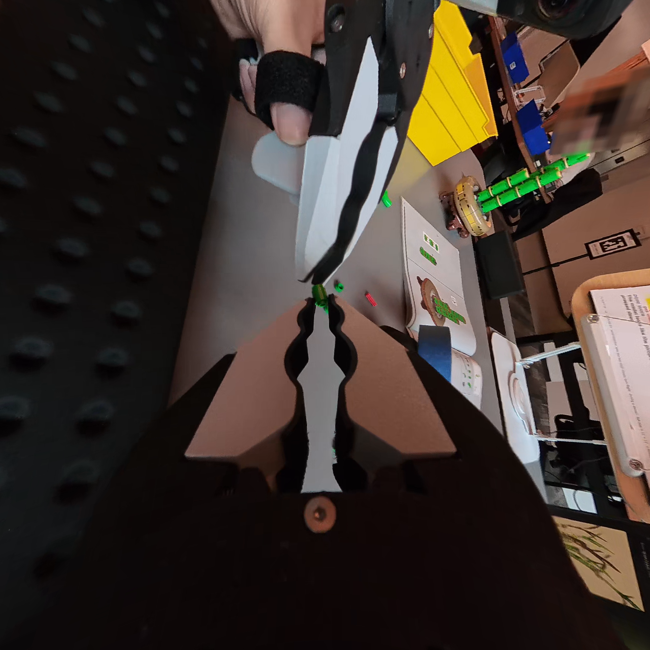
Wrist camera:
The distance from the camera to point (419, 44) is 0.142 meters.
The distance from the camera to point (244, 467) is 0.063 meters.
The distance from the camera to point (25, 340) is 0.099 meters.
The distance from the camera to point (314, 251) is 0.135 meters.
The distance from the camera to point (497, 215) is 3.845 meters.
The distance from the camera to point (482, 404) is 0.415 meters.
